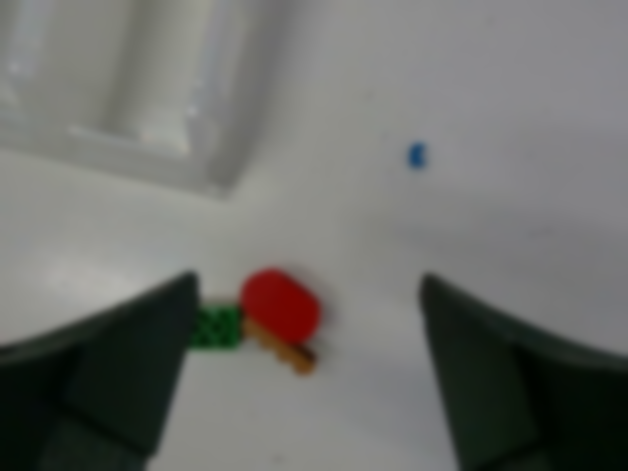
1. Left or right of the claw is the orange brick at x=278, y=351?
left
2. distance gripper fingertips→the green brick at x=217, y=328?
~6.7 in
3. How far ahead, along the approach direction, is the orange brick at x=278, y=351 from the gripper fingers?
~1.3 in
